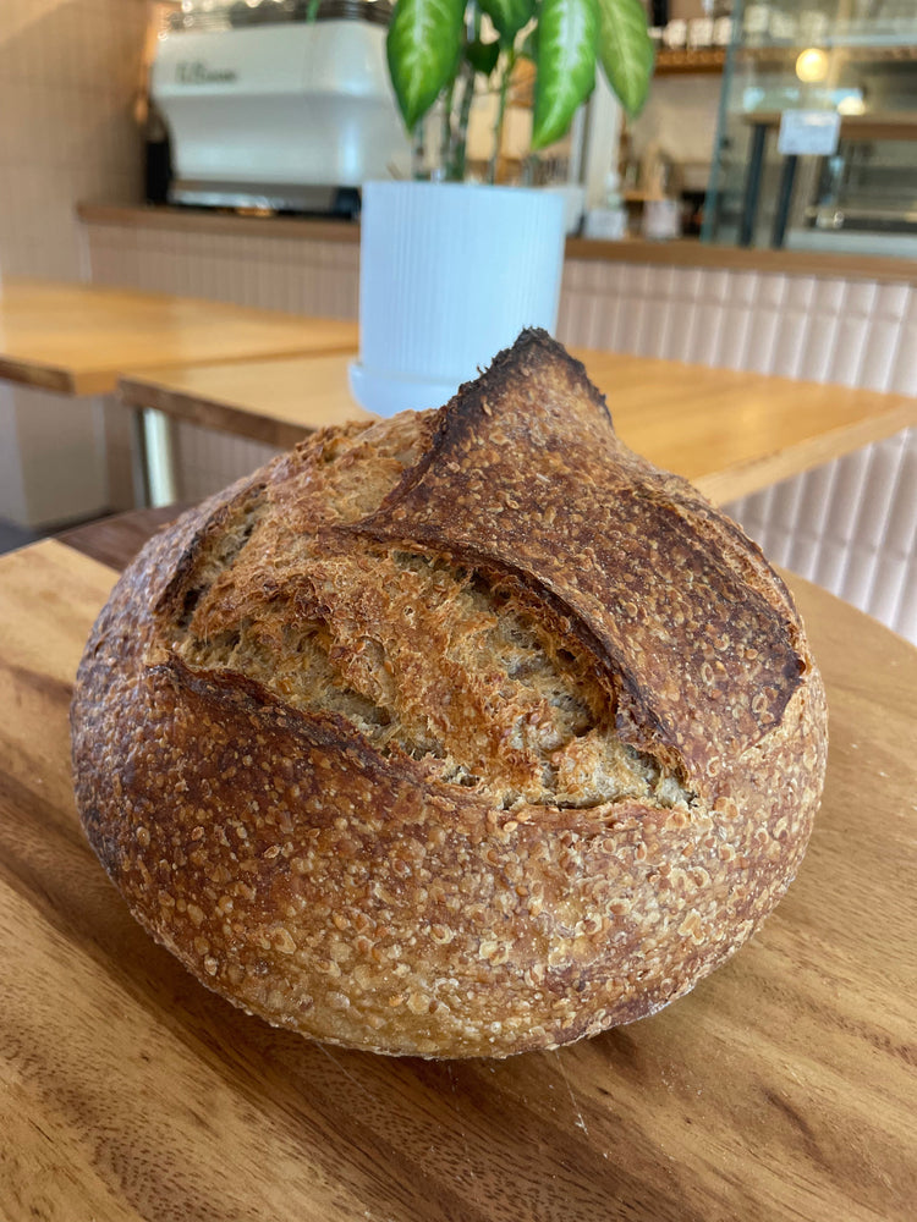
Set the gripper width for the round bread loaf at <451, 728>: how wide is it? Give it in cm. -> 21.0cm.
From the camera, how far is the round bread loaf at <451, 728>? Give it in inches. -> 16.9in.
